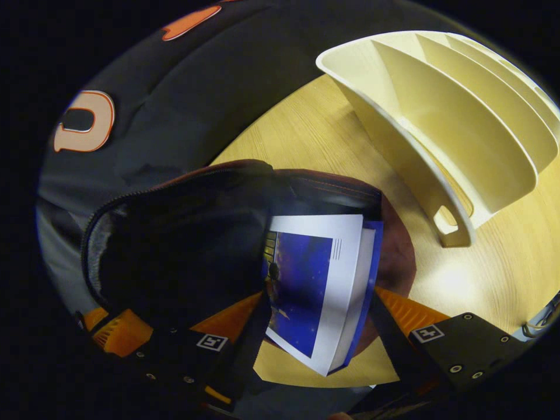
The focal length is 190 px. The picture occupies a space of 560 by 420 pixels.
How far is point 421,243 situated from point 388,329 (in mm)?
166

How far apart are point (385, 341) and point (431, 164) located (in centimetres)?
12.9

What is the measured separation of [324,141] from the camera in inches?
12.58

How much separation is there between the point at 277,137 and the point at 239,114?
0.14 metres

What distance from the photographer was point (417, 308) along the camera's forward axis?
0.251 ft

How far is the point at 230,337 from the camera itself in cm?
7.6

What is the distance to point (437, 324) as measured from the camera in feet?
0.17

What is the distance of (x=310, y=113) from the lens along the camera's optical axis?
361mm

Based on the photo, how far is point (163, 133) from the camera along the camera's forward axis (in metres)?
0.34

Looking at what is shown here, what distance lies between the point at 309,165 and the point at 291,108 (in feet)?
0.69

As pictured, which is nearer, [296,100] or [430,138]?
[430,138]

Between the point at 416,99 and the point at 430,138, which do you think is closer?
the point at 416,99

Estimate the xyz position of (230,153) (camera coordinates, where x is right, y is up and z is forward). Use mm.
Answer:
(-148, 182, 505)

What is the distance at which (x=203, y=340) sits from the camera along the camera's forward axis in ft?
0.22

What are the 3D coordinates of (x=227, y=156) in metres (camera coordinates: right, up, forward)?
(-0.157, 0.174, 0.510)

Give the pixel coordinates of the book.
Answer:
(317, 291)

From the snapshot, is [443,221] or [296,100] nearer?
[443,221]

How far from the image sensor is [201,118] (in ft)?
1.21
